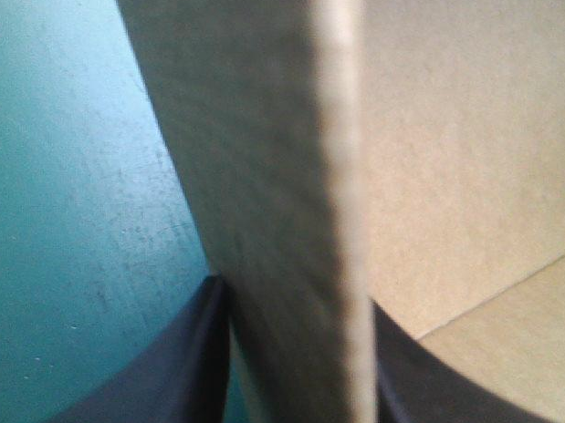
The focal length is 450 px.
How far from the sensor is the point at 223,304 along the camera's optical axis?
10.5 centimetres

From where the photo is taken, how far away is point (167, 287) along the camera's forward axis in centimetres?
34.5

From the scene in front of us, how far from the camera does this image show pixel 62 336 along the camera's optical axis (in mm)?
326

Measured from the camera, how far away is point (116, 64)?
361 mm

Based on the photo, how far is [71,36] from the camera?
0.356 m

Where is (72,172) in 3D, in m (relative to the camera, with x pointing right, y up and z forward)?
(-0.159, 0.030, 0.341)

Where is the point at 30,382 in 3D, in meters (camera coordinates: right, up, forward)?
(-0.174, -0.118, 0.319)

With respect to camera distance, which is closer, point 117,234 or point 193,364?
point 193,364

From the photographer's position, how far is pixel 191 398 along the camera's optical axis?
0.072 m

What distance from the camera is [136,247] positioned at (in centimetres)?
34.3

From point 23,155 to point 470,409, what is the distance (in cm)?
35.5

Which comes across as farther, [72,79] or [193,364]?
[72,79]

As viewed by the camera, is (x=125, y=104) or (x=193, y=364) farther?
(x=125, y=104)

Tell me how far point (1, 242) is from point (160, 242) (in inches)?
4.31

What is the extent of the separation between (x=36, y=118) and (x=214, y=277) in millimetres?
296

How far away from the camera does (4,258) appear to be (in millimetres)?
324

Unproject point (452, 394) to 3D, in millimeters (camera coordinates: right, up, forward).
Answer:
(25, -26, 68)

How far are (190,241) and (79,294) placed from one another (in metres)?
0.087

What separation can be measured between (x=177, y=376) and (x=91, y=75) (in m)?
0.340

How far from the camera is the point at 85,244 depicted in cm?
33.6

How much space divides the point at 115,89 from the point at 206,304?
1.006 ft
